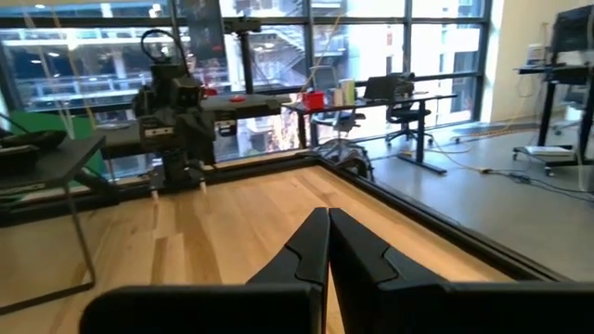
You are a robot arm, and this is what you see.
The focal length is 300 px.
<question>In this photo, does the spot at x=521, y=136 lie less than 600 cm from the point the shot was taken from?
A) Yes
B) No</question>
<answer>A</answer>
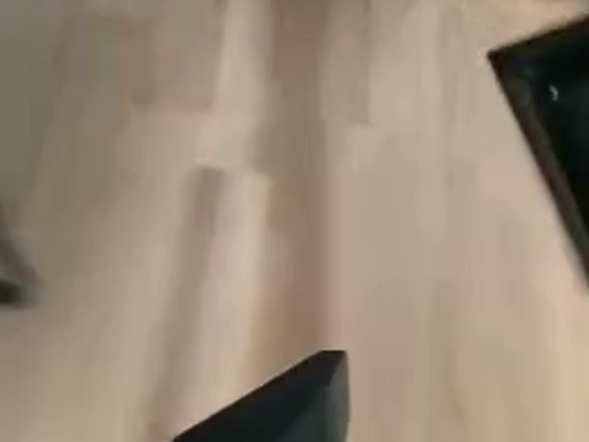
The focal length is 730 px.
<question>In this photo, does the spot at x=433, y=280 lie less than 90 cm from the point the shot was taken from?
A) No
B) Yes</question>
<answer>B</answer>
